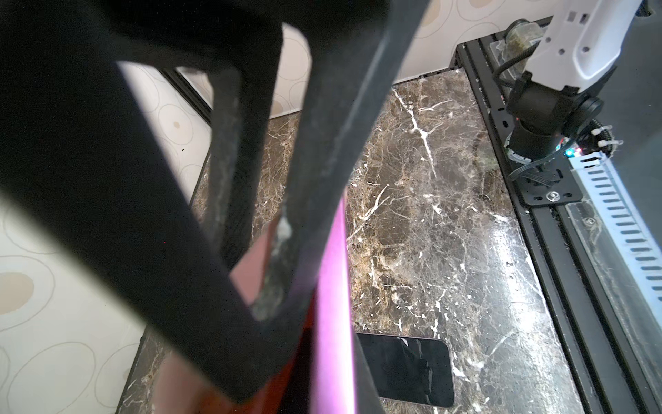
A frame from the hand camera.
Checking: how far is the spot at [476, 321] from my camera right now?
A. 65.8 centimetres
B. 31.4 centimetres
B
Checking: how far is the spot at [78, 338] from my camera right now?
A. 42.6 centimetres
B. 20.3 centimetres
A
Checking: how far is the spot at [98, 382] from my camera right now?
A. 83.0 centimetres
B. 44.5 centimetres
B
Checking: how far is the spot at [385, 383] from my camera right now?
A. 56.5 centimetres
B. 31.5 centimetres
B
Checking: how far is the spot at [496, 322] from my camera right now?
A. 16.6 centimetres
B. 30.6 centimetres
B
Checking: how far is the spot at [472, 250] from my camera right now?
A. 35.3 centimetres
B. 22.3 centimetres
A
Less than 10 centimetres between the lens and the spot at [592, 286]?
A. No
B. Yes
A
